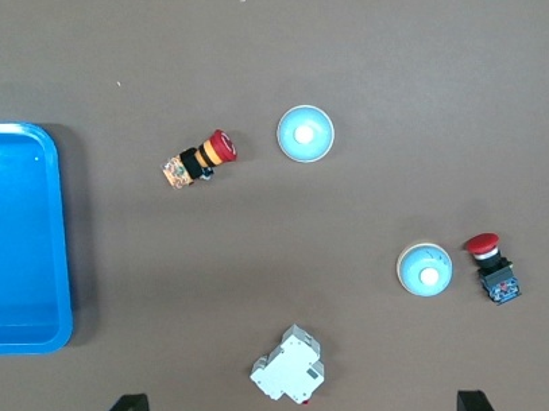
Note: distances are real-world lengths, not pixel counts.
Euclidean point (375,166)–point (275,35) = 18 centimetres.
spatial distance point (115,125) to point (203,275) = 20 centimetres.
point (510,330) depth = 60 centimetres.
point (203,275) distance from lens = 63 centimetres.
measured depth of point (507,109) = 57 centimetres.
